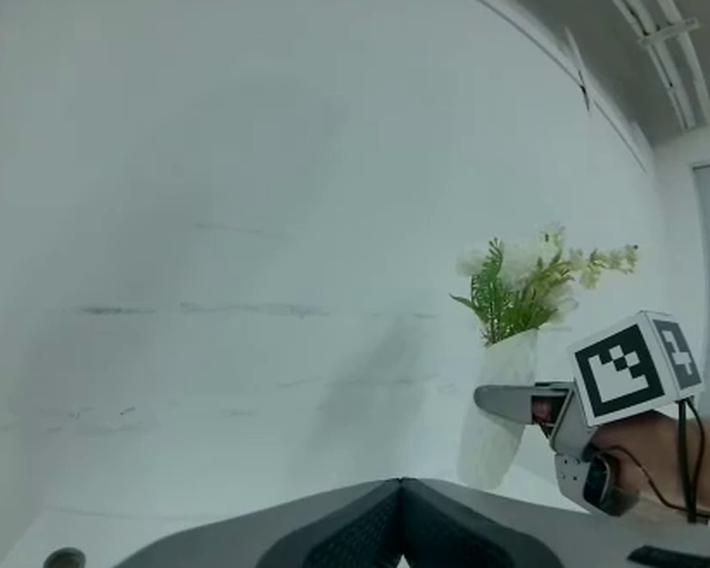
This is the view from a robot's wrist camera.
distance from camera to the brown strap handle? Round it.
I can't see the brown strap handle here.

40 cm: is the vase farther than that from the camera? Answer yes or no.
No

Compute the depth of point (208, 187) in camera coordinates. Round it.
40 cm from the camera.

